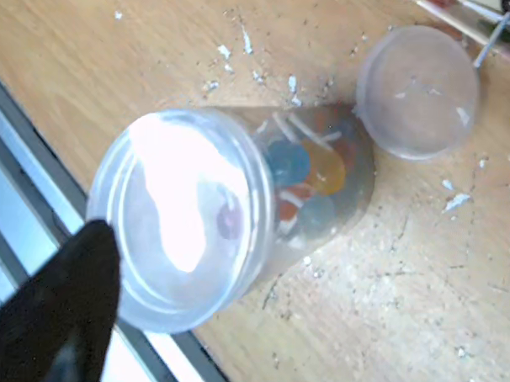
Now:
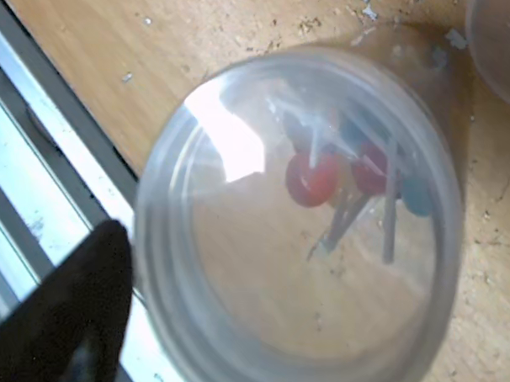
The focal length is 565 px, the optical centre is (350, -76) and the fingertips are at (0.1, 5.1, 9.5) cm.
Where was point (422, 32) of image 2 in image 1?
[333, 109]
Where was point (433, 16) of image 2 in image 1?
[342, 97]
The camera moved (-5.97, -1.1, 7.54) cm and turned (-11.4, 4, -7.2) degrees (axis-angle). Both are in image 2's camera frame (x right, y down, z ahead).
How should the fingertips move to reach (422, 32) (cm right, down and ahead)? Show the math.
Same point in image 1: (333, 109)
Lens distortion: small
With the camera's turn undone = (333, 109) rotated by (11.4, -4, 7.2) degrees = (280, -14)
Disparity in x = 280 - 422 = -142 px
Pixels from centre = 280 - 350 = -70 px
Depth = (focal length · move right - pixels from centre · move ahead) / disparity = (565 · (-5.97) - (-70) · 7.54) / (-142) = (-3373.05 - (-527.8)) / (-142) = -2845.25 / (-142) = 20.0 cm
Right of the camera ≈ 2.5 cm
Down from the camera ≈ 3.6 cm
Offset = (right, down, depth) - fingertips = (2.5, 3.6, 20.0) - (0.1, 5.1, 9.5) = (2.4, -1.5, 10.5) cm
Would the fingertips close on that exact spot? no
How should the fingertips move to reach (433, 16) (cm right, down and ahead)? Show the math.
Same point in image 1: (342, 97)
Lens distortion: small
With the camera's turn undone = (342, 97) rotated by (11.4, -4, 7.2) degrees = (290, -24)
Disparity in x = 290 - 433 = -143 px
Pixels from centre = 290 - 350 = -60 px
Depth = (focal length · move right - pixels from centre · move ahead) / disparity = (565 · (-5.97) - (-60) · 7.54) / (-143) = (-3373.05 - (-452.4)) / (-143) = -2920.65 / (-143) = 20.4 cm
Right of the camera ≈ 3.0 cm
Down from the camera ≈ 3.1 cm
Offset = (right, down, depth) - fingertips = (3.0, 3.1, 20.4) - (0.1, 5.1, 9.5) = (2.9, -2.0, 10.9) cm
Would the fingertips close on that exact spot? no
